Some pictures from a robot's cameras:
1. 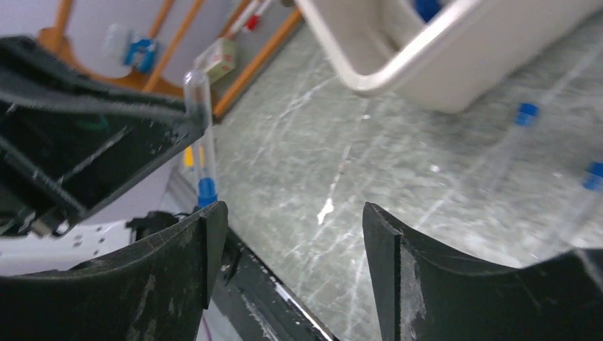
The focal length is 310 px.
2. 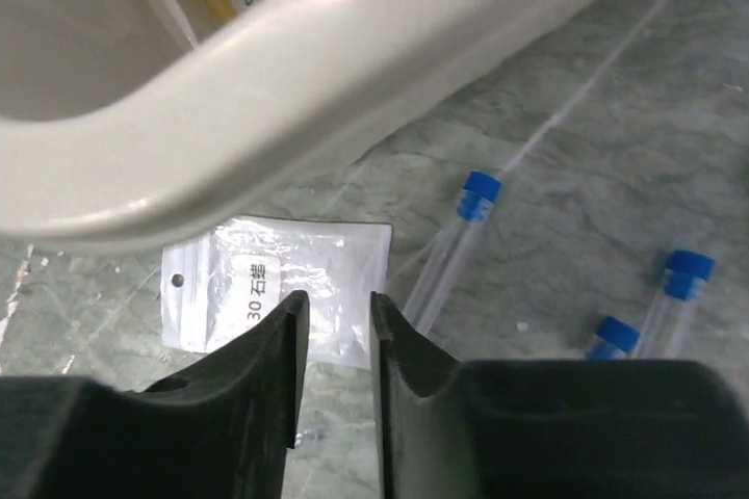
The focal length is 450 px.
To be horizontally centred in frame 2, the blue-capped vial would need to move left.
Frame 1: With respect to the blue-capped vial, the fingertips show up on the left side of the frame.
